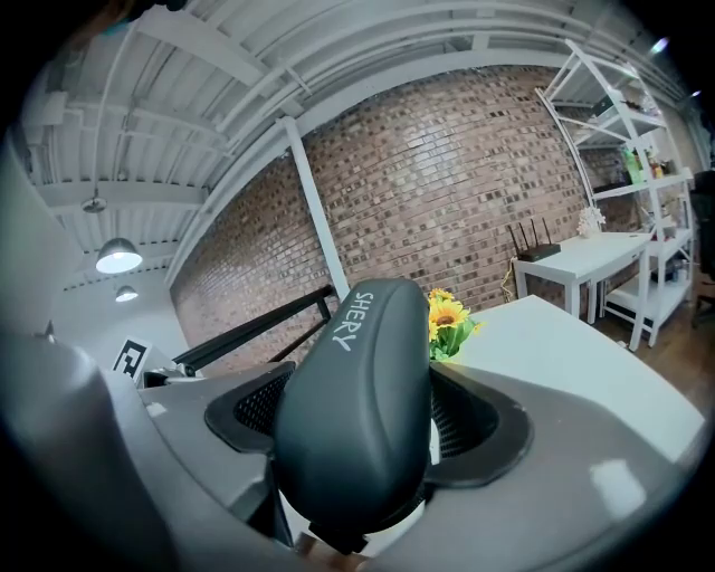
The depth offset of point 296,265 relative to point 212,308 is -0.78 m.
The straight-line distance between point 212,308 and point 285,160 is 2.56 m.
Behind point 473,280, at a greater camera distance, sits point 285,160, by 0.29 m.
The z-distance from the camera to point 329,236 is 1.18 m.
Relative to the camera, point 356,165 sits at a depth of 1.14 m.
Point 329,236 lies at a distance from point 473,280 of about 1.06 m.
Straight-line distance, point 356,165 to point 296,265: 0.99 m.
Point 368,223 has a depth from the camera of 1.21 m.
